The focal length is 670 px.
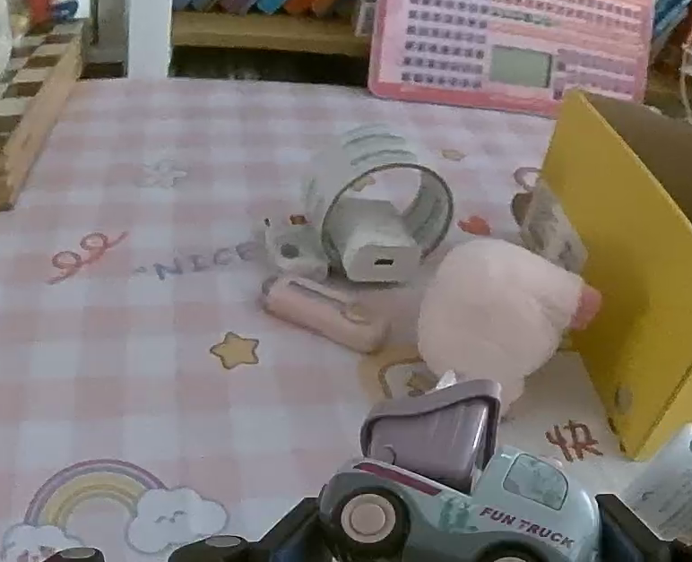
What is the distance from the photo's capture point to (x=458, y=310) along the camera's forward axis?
1.012 feet

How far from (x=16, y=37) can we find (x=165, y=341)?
390mm

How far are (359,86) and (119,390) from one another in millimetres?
472

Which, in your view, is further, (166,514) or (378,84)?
(378,84)

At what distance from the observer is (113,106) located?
1.837 feet

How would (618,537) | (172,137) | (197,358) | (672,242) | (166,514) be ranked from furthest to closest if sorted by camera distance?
(172,137), (197,358), (672,242), (166,514), (618,537)

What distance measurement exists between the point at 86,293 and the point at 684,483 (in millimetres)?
325

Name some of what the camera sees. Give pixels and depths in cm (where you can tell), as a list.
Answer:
- pink plush pig (497, 316): 30.1 cm
- grey-blue toy truck (462, 549): 11.1 cm
- pink case (328, 314): 36.3 cm
- white charger (377, 254): 39.0 cm
- tape roll (385, 202)

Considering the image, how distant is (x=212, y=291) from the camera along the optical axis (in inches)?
15.19

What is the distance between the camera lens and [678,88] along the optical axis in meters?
0.73

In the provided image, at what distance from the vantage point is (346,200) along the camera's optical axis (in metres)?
0.41

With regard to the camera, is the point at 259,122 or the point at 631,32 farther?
the point at 631,32

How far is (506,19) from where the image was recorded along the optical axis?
0.64m

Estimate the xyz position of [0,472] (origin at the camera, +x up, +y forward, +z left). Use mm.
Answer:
(-82, 270, 162)

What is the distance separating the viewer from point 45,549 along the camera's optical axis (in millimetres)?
246

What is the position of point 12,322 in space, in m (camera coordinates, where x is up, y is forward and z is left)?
(-0.018, 0.345, 0.190)

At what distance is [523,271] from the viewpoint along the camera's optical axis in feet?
1.01

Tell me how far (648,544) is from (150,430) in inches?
9.85
